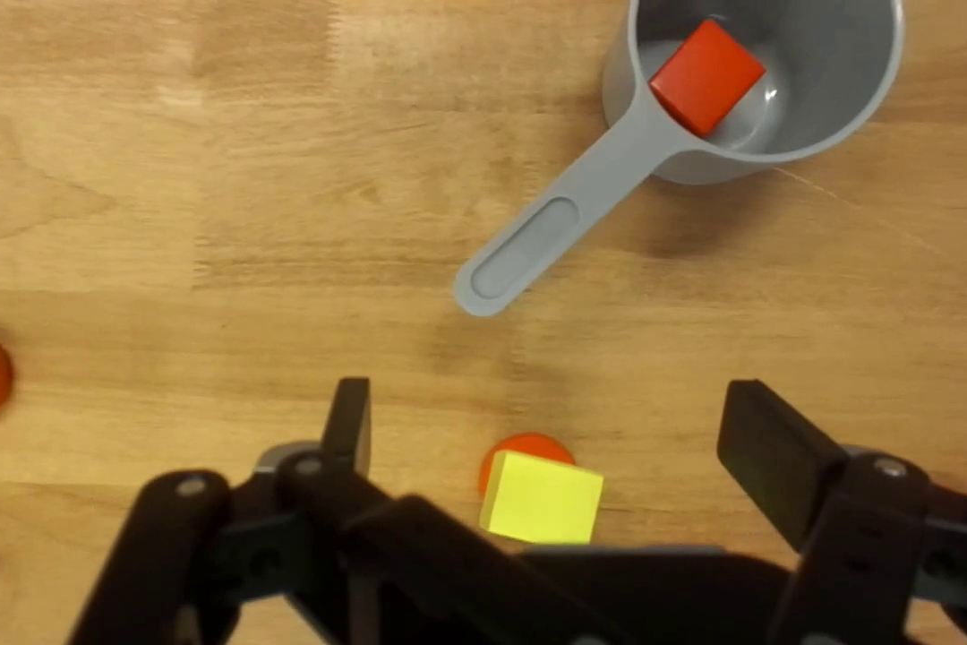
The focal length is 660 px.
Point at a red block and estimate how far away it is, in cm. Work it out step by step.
Position in the image: (706, 80)
Edges: (675, 52), (734, 106)
Size in pixels = √((734 - 675)² + (106 - 52)²) = 80 px
Actual size ≈ 2.7 cm
Distance = focal length · actual size / size in pixels = 660 · 2.7 / 80 = 22.3 cm
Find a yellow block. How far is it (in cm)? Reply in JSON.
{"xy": [544, 496], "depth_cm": 22.0}
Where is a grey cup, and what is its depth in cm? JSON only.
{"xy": [831, 80], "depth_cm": 23.0}
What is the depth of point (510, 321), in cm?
26.1
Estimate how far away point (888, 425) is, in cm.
25.9
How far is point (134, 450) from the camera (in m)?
0.261
